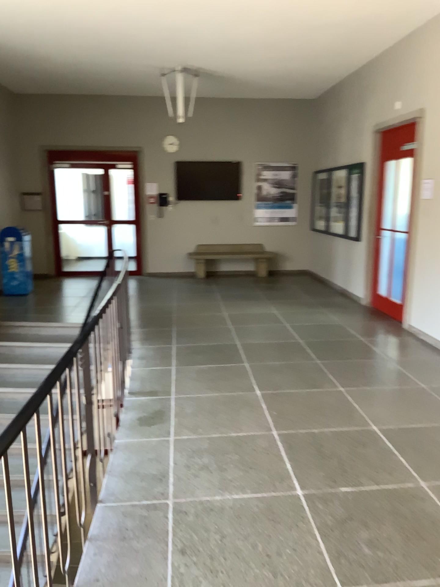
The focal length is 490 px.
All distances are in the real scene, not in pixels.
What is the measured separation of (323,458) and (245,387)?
117 cm

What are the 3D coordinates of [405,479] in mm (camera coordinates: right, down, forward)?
(1038, 1069, 2730)

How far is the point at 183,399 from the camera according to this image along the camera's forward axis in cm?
379

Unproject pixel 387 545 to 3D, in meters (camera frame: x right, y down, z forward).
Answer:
(0.76, 1.17, 2.21)

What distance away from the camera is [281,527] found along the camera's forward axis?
2.34m

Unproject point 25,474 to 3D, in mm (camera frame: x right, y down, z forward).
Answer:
(-663, 642, 1679)

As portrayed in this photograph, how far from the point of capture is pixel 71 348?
2.23 meters

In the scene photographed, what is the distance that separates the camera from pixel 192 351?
489 centimetres

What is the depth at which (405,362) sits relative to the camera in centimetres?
459

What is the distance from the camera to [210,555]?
2.16 m

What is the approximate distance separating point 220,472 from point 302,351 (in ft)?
7.48

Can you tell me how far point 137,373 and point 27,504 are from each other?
2.59m

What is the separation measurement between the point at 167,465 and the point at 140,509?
414 mm

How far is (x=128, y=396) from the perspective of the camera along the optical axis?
151 inches

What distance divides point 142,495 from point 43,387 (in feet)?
3.54

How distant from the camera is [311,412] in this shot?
3543 mm

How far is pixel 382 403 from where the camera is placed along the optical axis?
3689 mm
